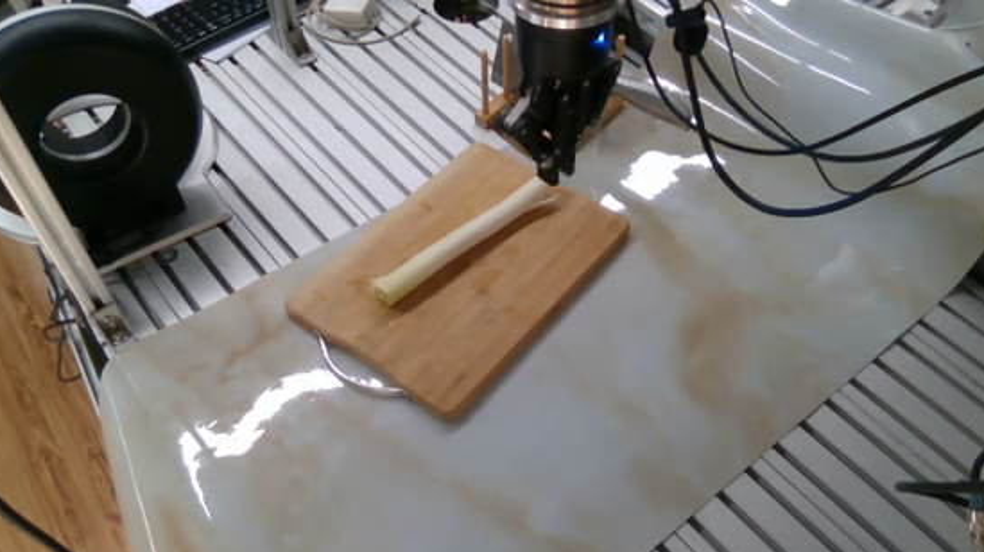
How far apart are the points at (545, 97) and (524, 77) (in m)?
0.023
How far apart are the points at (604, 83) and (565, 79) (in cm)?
5.9
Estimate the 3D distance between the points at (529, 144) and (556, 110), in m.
0.035
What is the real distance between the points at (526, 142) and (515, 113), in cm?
2.6
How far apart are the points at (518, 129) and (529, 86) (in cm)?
3.5
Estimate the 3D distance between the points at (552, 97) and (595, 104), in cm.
6.6
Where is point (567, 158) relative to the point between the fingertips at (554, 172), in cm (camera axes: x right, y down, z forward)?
1.1, -1.0, -1.5
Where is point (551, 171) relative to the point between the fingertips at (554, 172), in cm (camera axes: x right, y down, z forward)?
-0.4, 0.2, -2.1
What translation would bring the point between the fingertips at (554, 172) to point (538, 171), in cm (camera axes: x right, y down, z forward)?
-1.5, 0.1, -1.6
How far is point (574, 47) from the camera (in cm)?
60.9
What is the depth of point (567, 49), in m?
0.610
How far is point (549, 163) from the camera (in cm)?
72.2
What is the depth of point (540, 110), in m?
0.662
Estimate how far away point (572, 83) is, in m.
0.668
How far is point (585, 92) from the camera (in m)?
0.674
